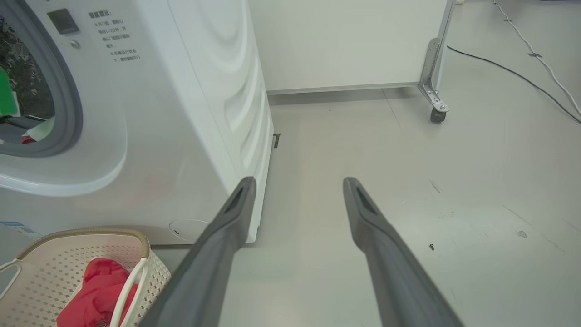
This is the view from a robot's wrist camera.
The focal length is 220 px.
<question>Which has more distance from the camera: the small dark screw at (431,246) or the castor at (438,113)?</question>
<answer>the castor</answer>
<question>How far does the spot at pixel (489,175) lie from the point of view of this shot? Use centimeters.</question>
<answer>58.6 cm</answer>
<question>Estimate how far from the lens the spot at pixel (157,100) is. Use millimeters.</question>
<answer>255 mm</answer>
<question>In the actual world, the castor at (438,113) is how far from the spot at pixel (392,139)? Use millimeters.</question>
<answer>187 mm</answer>
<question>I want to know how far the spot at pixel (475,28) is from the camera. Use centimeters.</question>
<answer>146.5 cm</answer>
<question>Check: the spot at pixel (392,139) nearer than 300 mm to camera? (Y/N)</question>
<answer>N</answer>
